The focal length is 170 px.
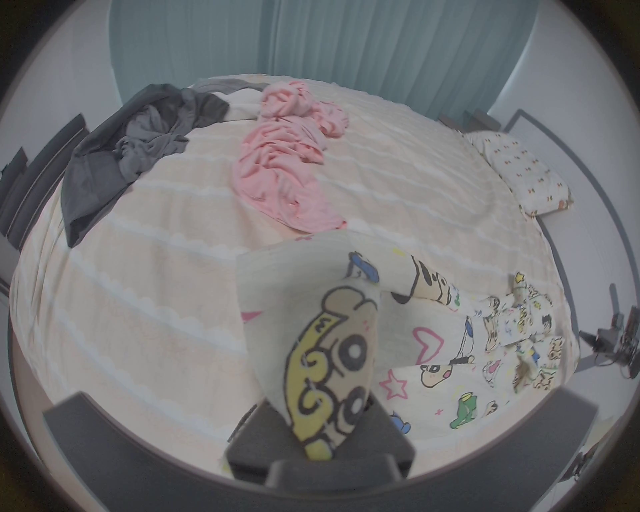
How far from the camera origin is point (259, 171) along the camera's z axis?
0.629 ft

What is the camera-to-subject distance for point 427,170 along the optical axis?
1.056 feet

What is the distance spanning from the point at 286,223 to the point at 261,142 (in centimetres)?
13.0

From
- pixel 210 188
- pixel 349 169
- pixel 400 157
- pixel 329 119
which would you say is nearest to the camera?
pixel 210 188

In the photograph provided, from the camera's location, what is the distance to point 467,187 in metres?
0.352

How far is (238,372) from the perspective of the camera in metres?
0.115

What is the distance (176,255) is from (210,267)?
45 millimetres

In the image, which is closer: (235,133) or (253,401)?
(253,401)

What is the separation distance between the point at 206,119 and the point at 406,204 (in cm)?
45.2

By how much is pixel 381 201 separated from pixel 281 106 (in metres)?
0.222

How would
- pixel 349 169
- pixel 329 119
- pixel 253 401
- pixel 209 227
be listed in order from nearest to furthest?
pixel 253 401
pixel 209 227
pixel 349 169
pixel 329 119

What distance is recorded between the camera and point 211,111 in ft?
0.888

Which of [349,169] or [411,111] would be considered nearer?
[349,169]

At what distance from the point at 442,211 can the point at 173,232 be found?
1.307ft

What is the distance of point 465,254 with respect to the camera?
221 mm

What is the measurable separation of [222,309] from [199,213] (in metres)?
0.121

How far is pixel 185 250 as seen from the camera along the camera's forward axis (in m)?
0.153

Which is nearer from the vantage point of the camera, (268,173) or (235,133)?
(268,173)

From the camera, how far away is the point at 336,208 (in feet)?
0.702

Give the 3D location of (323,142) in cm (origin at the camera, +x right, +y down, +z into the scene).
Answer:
(0.8, -19.8, 26.8)

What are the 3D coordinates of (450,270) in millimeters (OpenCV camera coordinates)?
(177, 20, 198)

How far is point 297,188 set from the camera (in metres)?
0.203

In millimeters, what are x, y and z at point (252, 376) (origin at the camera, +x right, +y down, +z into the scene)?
(-53, 96, 115)
